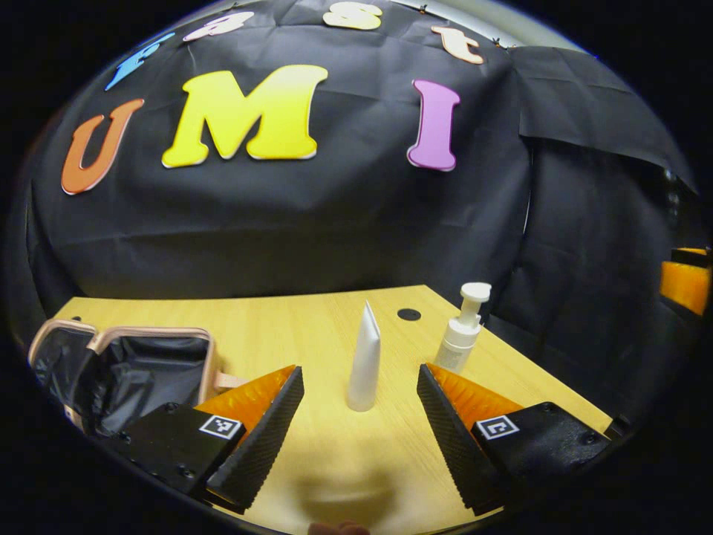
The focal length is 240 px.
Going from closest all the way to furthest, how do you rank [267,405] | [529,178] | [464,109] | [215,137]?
[267,405], [215,137], [464,109], [529,178]

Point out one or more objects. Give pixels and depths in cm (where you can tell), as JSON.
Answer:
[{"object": "pink suitcase", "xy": [116, 368]}, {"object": "wooden table", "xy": [309, 319], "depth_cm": 46.8}, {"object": "white pump bottle", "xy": [463, 331], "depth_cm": 23.7}, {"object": "white tube", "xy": [365, 360], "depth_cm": 22.7}]

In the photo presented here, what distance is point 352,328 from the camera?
1.476ft

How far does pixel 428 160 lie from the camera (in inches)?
20.18

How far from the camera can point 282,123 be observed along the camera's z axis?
15.53 inches

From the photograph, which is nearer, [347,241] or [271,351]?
[271,351]

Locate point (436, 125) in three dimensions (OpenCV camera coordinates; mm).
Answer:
(200, -417, 480)

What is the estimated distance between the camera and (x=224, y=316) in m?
0.434

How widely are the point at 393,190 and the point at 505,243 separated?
1.470 ft

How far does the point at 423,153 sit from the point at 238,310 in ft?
1.972

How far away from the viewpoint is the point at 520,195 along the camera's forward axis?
0.607 meters

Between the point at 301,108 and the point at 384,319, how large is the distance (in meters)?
0.559

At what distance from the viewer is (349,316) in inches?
19.35

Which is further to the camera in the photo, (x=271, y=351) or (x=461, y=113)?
(x=461, y=113)

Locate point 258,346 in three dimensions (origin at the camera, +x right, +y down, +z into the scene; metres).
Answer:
(-0.172, 0.155, 0.364)

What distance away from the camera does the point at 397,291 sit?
2.050 ft

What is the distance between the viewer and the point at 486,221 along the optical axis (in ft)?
2.083

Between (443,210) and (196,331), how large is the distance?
0.627 m
